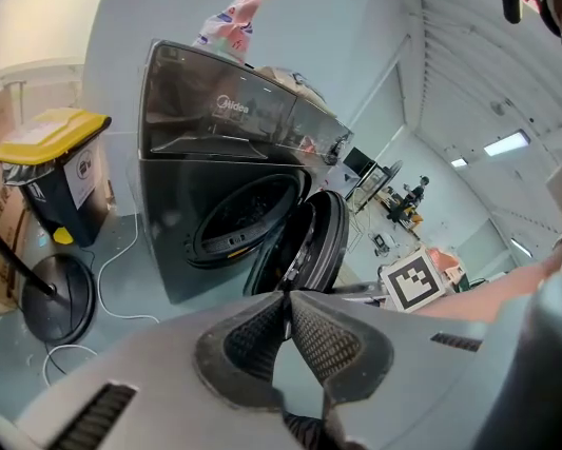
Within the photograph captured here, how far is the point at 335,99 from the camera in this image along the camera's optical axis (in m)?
1.234

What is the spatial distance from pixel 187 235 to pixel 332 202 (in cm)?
31.9

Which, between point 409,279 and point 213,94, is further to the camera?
point 409,279

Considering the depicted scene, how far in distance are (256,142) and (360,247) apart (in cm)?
234.1

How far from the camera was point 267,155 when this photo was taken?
282mm

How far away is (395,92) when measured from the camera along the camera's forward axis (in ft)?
6.436

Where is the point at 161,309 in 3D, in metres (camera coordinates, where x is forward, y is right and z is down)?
(0.566, -0.522, 0.379)

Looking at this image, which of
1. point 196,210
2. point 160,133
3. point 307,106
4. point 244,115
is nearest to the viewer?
point 160,133

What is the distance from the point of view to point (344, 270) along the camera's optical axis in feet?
5.170

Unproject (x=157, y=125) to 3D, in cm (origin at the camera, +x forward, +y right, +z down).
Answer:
(13.2, -13.9, -10.8)

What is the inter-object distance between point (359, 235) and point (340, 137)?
2322mm

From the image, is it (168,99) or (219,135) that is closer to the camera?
(168,99)

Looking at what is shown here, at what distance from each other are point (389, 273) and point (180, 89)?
0.331 m

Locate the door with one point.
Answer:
[309,247]

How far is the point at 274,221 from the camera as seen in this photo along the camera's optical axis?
2.187 ft

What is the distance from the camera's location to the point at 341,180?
1.535 meters

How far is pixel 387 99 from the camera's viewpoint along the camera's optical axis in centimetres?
199.8

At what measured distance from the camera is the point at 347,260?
184.2 centimetres
